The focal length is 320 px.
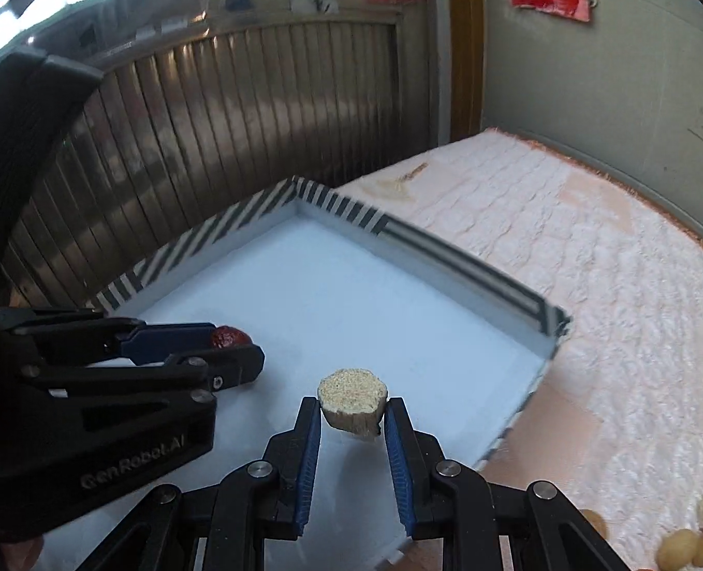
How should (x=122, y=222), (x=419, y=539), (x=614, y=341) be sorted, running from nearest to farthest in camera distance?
(x=419, y=539) < (x=614, y=341) < (x=122, y=222)

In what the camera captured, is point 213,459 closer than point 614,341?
Yes

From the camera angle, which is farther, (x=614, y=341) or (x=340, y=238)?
(x=340, y=238)

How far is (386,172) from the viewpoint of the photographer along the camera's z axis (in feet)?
1.107

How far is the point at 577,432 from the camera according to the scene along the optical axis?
119 millimetres

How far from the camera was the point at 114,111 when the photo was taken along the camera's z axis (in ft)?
0.728

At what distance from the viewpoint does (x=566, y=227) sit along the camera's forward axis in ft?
0.820

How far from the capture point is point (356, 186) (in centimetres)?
31.4

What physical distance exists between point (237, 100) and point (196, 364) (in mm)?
342

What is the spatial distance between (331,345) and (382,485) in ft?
0.260

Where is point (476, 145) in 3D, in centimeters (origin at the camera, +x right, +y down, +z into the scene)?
(17.9, -20.8, 40.8)

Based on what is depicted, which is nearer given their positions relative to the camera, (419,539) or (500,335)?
(419,539)

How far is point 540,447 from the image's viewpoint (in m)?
0.117

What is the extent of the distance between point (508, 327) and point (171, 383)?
0.161m

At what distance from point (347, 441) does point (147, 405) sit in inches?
3.59

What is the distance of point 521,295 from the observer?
0.479ft

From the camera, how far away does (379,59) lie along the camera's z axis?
42.2 cm

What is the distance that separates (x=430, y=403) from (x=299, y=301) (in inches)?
3.92

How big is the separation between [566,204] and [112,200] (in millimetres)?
486

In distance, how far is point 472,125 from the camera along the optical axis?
23.73 inches

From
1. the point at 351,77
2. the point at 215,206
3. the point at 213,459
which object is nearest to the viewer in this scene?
the point at 213,459

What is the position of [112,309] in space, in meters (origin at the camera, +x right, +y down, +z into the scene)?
(-0.172, 0.011, 0.183)

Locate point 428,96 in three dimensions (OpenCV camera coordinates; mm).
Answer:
(149, -374, 534)
